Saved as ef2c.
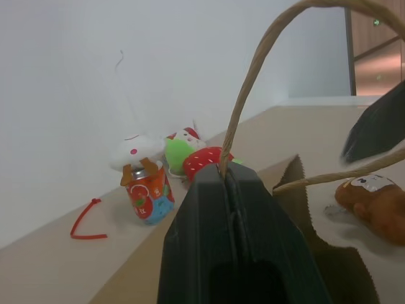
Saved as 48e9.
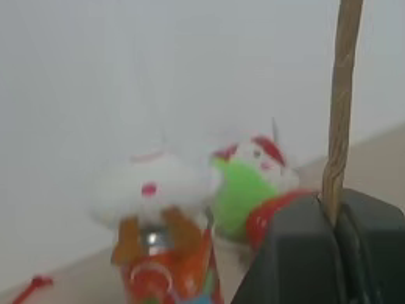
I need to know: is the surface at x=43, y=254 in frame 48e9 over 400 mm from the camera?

yes

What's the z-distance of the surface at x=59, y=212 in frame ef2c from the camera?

540 mm

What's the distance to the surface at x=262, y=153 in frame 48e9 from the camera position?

591 mm

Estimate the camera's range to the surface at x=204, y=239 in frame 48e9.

414 mm

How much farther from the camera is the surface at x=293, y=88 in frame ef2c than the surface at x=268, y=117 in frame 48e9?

227 mm

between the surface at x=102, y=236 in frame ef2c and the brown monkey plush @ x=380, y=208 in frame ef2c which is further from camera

the surface at x=102, y=236 in frame ef2c

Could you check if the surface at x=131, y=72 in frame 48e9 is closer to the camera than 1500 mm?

yes

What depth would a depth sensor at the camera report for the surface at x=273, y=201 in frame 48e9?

511 mm

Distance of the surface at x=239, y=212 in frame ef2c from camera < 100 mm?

yes

